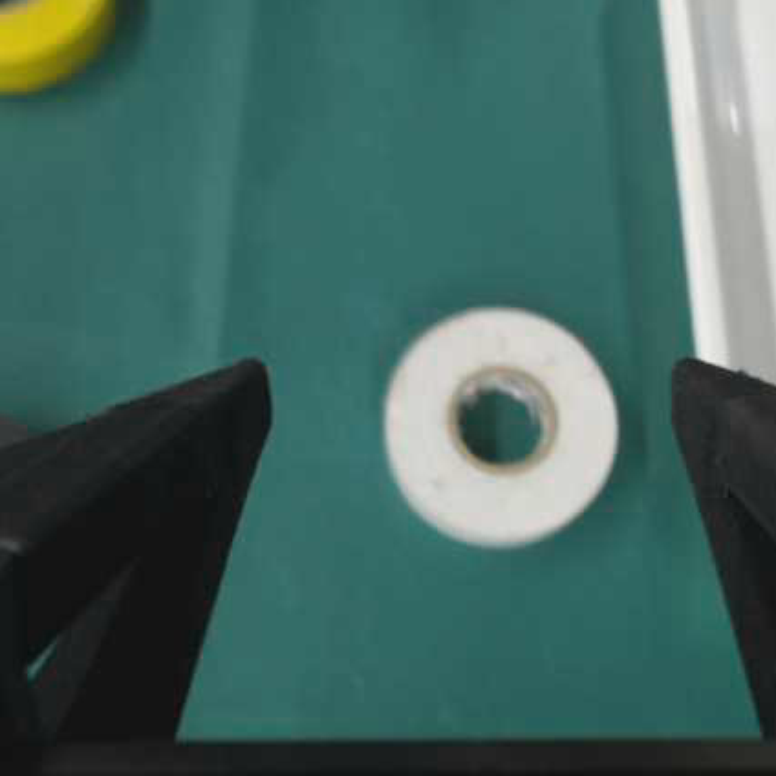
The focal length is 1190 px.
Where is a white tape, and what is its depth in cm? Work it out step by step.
Location: (500, 425)
Opposite edges: (501, 310), (501, 546)
Size in the image = 546 - 310 = 236 px
Actual size ≈ 7.7 cm
Depth = focal length · actual size / size in the image = 1190 · 7.7 / 236 = 38.8 cm
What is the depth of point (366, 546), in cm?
38.0
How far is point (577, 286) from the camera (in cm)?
41.2
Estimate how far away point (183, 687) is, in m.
0.127
